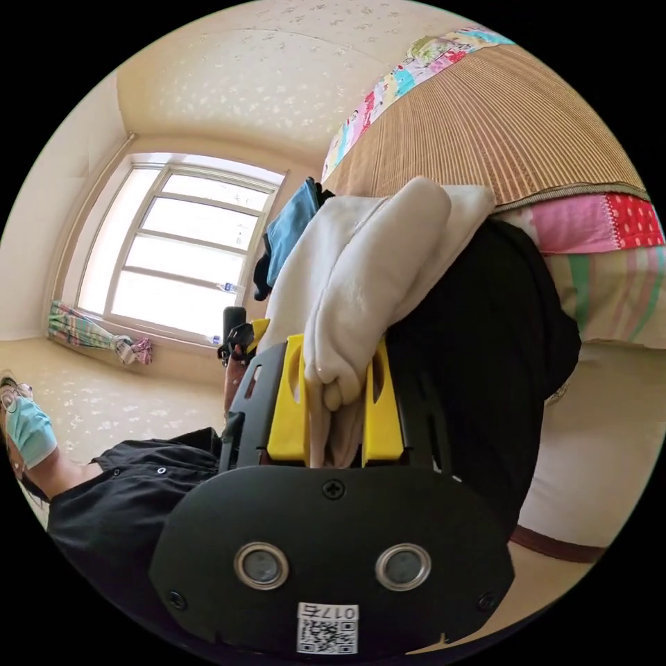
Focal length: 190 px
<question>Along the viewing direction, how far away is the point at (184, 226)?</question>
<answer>About 153cm</answer>
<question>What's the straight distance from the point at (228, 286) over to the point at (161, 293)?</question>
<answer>About 76cm</answer>
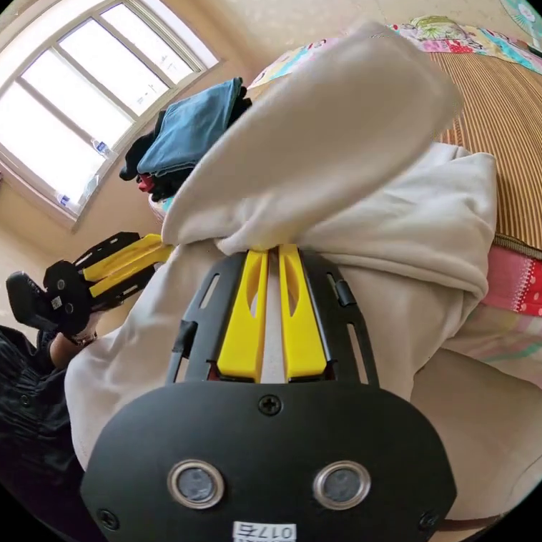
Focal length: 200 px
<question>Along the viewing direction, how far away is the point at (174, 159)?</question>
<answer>About 47cm</answer>
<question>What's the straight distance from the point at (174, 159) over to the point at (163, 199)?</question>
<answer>About 41cm</answer>
